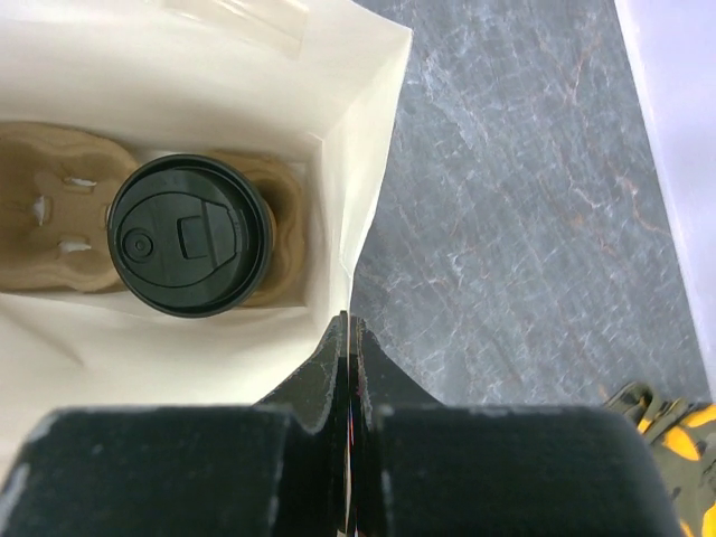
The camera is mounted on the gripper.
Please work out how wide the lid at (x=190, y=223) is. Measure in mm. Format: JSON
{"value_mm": 80}
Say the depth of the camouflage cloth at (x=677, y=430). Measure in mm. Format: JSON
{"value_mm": 460}
